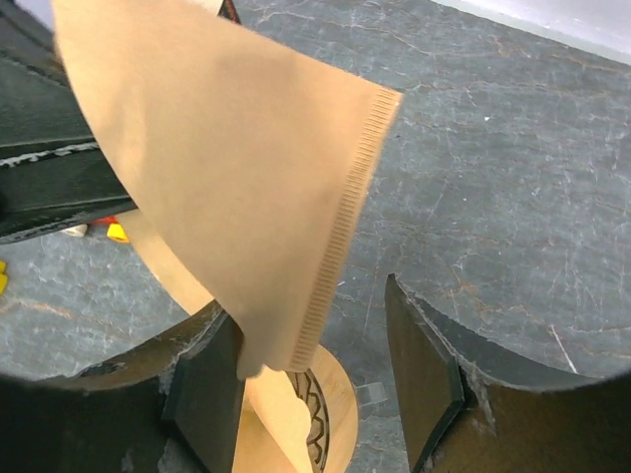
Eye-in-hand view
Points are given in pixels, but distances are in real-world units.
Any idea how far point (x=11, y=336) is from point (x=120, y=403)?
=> 52.5 cm
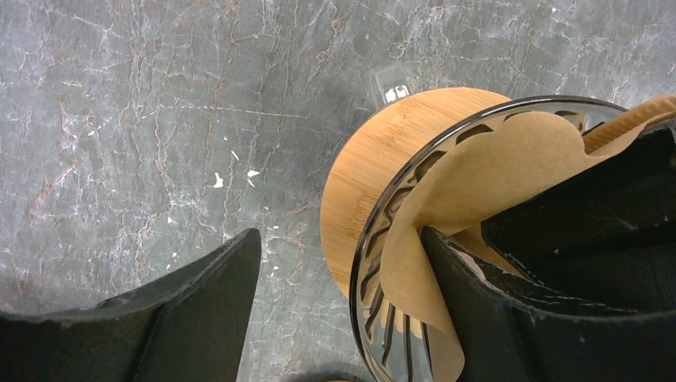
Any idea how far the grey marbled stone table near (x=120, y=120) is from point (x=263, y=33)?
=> 11.5 cm
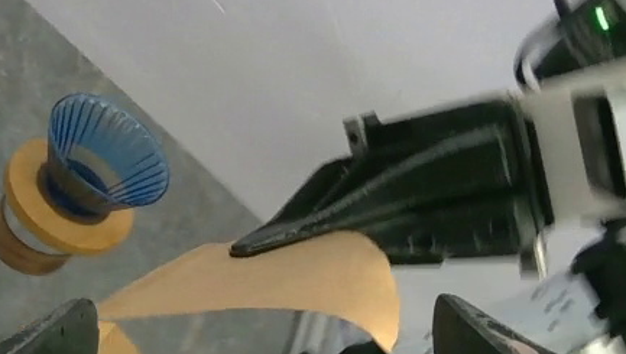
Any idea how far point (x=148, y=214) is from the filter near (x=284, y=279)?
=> 51.8 cm
